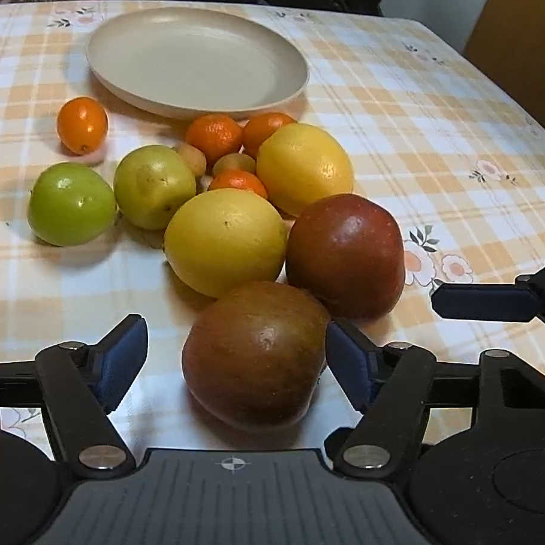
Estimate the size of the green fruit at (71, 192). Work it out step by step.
Actual size ≈ 4.4 cm
Edge pixels: (71, 162), (71, 246)
Size in the image = 246 − 162 = 84 px
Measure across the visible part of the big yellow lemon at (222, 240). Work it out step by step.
Actual size ≈ 6.0 cm
Edge pixels: (167, 258), (284, 222)
Size in the image = √((284 − 167)² + (258 − 222)²) = 122 px
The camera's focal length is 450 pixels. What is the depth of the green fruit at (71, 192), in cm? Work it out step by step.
Depth = focal length × actual size ÷ size in the image = 450 × 4.4 ÷ 84 = 23.6 cm
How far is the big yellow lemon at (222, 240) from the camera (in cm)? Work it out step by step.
Depth = focal length × actual size ÷ size in the image = 450 × 6.0 ÷ 122 = 22.1 cm
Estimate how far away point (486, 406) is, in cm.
6.7
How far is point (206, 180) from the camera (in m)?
0.29
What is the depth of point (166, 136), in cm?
32.2
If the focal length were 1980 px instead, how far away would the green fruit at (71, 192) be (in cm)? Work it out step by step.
Depth = focal length × actual size ÷ size in the image = 1980 × 4.4 ÷ 84 = 103.7 cm
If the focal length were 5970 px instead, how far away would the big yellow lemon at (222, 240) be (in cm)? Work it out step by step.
Depth = focal length × actual size ÷ size in the image = 5970 × 6.0 ÷ 122 = 293.6 cm
